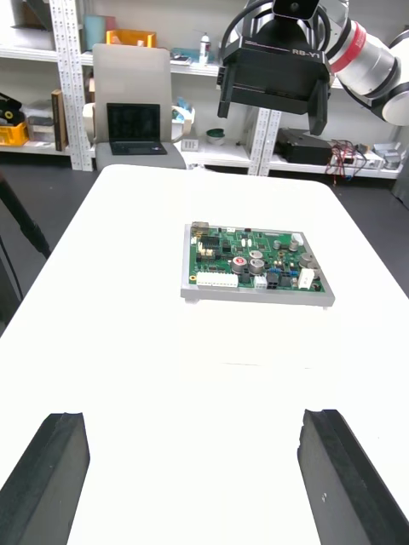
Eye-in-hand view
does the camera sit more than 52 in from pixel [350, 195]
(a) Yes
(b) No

(a)

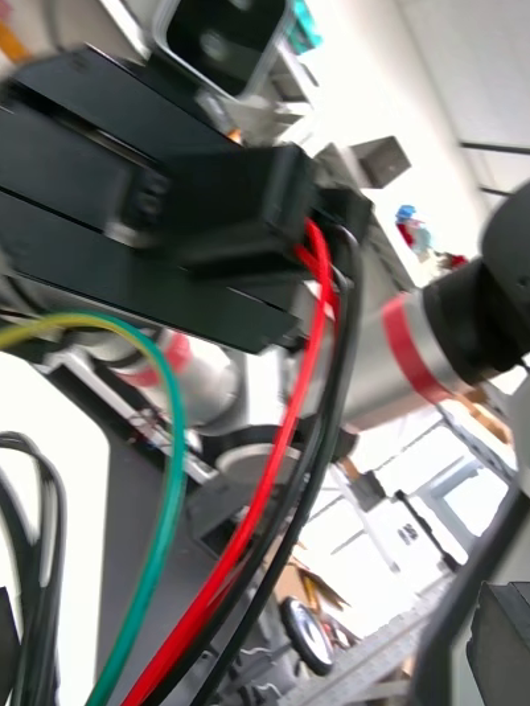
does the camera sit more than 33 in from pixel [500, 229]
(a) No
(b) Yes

(a)

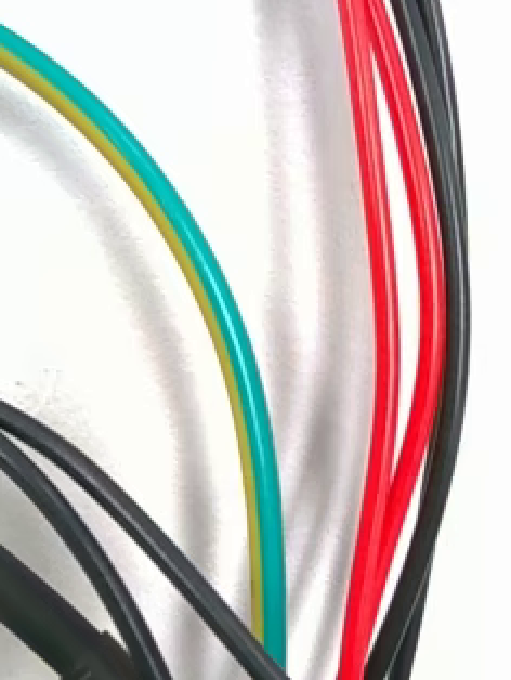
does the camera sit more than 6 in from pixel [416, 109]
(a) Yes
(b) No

(b)

